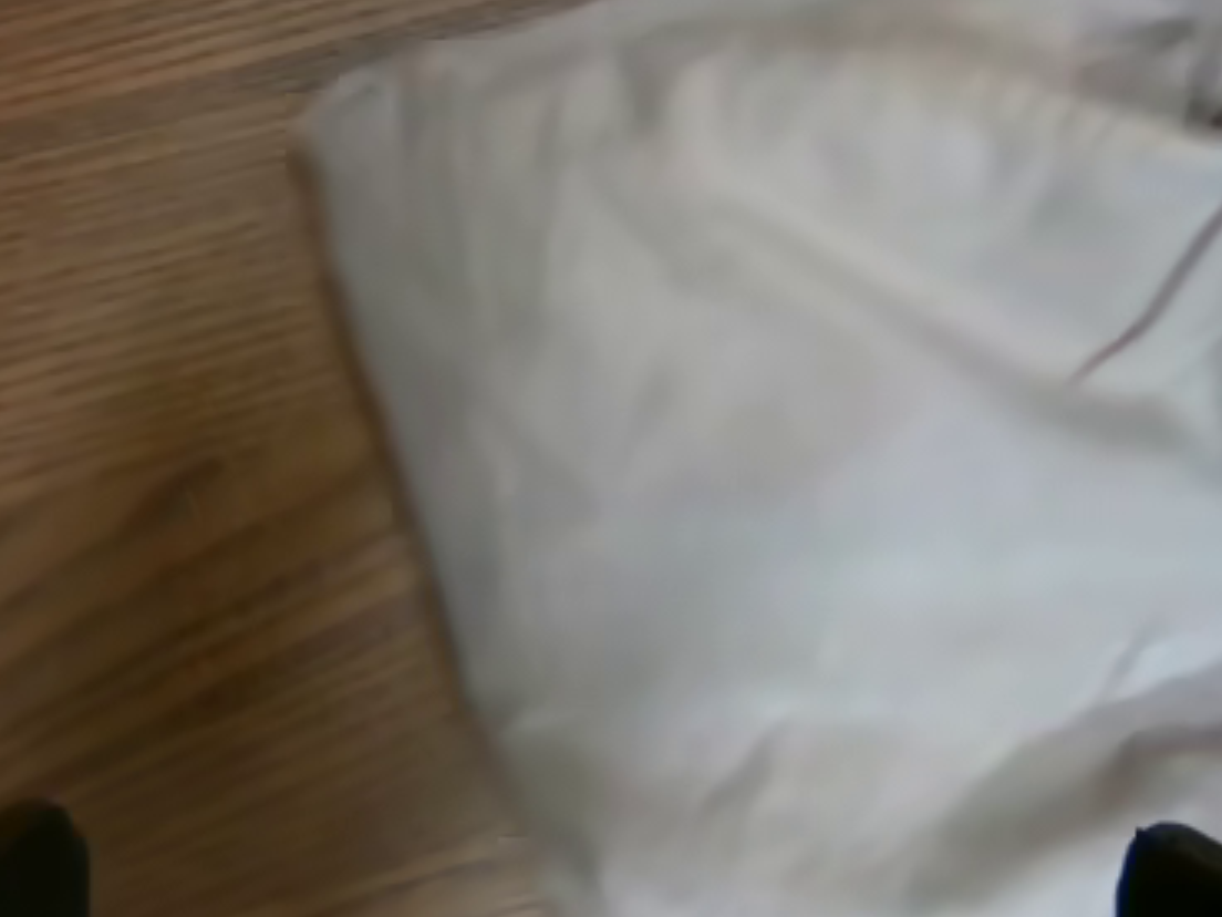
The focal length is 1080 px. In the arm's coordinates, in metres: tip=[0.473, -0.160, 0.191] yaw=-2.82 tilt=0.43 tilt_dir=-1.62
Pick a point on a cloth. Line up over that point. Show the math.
Cloth: at (941, 264)
Spot straight below the gripper: (481, 566)
Offset right in the picture ≈ 0.128 m
Offset up in the picture ≈ 0.084 m
Picture right, in the arm's axes = (cos(yaw), sin(yaw)) = (cos(-2.82), sin(-2.82)) = (-0.949, -0.316)
Picture up, in the arm's axes = (-sin(yaw), cos(yaw)) = (0.316, -0.949)
Move = offset right × picture right + offset up × picture up = 0.128 × (-0.949, -0.316) + 0.084 × (0.316, -0.949) = (-0.095, -0.120) m
Goal = tip + move = (0.473, -0.160) + (-0.095, -0.120) = (0.378, -0.280) m
Distance to move = √((-0.095)² + (-0.120)²) = 0.153 m
Lined up already (within 0.02 m)? 0.153 ≥ 0.02, so no
